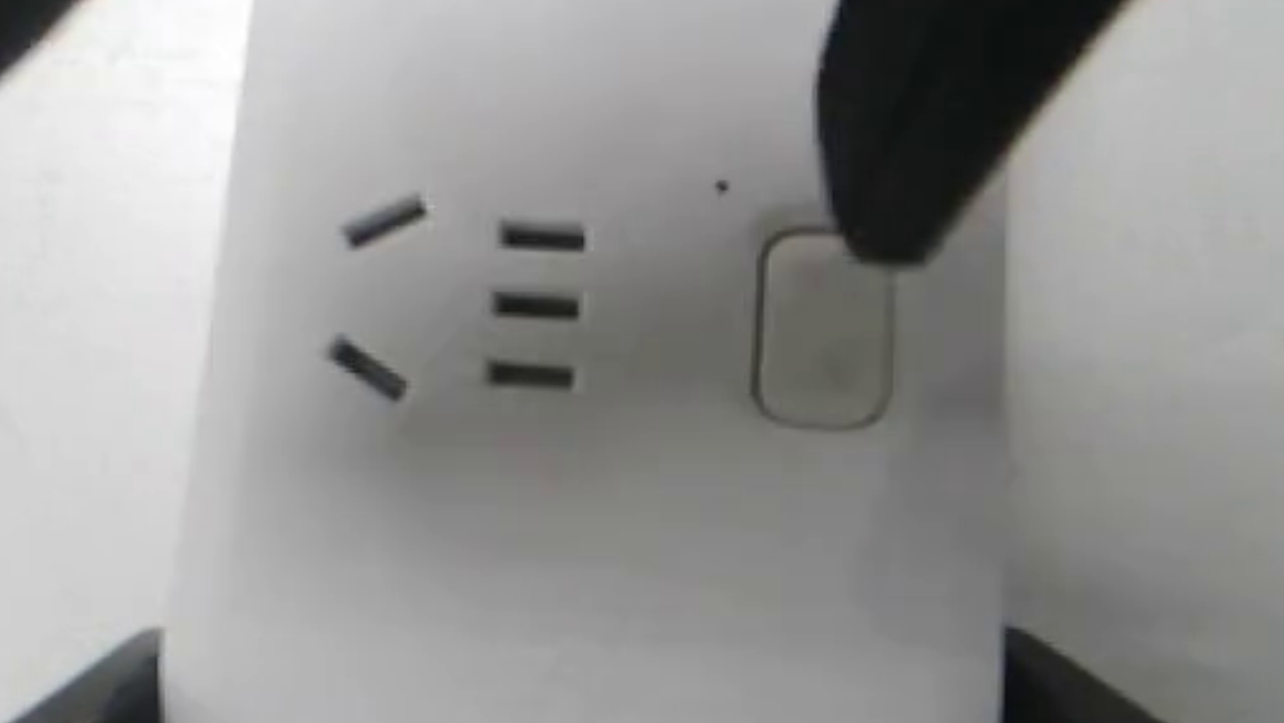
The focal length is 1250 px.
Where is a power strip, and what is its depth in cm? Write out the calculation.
Location: (587, 602)
Opposite edges: (212, 359), (1000, 428)
Size in pixels = sqrt((1000 - 212)^2 + (428 - 359)^2) = 791 px
Physical size ≈ 6.7 cm
Distance from the camera = focal length * physical size / size in pixels = 1250 * 6.7 / 791 = 10.6 cm
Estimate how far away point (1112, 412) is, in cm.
13.7
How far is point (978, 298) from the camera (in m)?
0.107
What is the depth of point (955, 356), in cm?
10.5
